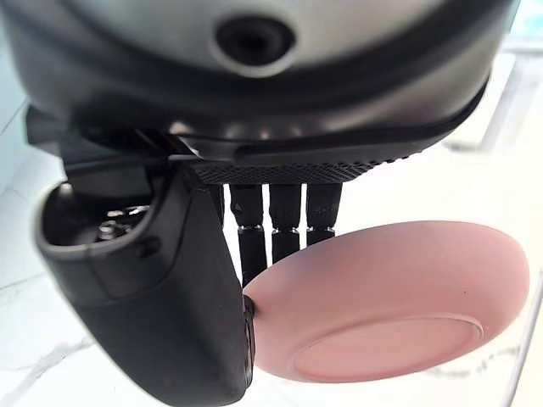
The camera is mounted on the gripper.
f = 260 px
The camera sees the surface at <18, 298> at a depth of 29.3 in.
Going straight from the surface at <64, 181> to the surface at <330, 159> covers 2.4 in.
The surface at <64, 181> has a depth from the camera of 2.2 in.
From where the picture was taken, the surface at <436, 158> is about 20.0 in away.
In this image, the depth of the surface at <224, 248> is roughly 3.0 in.
